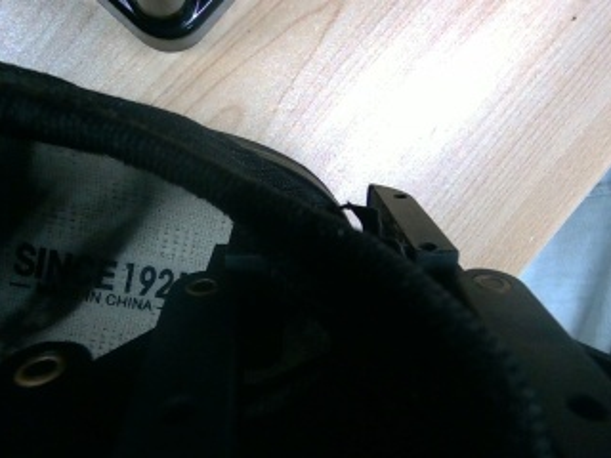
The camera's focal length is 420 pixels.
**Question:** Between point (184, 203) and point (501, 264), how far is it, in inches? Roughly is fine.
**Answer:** about 5 inches

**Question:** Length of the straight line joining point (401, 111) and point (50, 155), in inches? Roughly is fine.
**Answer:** about 4 inches

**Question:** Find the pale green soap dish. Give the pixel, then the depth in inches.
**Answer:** no pale green soap dish visible

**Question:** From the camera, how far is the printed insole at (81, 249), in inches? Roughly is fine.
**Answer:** about 4 inches

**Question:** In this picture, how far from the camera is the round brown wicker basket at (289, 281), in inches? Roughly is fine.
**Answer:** not in frame

